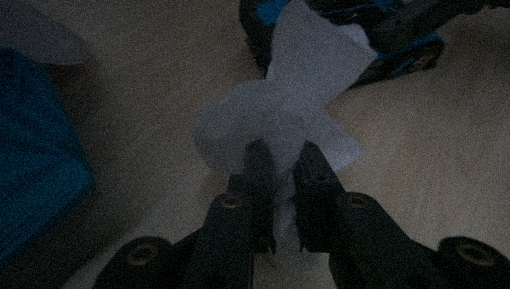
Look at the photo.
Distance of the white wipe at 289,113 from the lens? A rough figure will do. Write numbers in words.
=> three inches
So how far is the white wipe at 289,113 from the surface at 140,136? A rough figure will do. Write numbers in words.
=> three inches
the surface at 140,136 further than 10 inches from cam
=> nope
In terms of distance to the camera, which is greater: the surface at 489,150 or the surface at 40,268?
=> the surface at 489,150
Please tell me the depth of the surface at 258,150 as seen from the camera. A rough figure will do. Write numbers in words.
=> three inches
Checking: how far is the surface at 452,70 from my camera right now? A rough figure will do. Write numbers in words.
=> eight inches
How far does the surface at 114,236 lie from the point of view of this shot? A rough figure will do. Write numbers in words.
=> four inches
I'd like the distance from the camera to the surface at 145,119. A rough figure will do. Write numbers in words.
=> five inches
